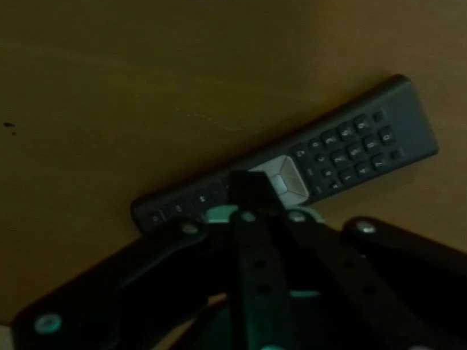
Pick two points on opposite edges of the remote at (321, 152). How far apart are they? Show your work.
Actual span ≈ 18.8 cm
Edge pixels: (138, 227), (423, 111)
Span in pixels = √((423 - 138)² + (227 - 111)²) = 308 px
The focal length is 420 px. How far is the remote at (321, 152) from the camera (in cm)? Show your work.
Depth = focal length · actual span / span in pixels = 420 · 18.8 / 308 = 25.6 cm
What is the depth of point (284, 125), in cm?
27.6
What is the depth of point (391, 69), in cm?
25.8
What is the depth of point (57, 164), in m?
0.305
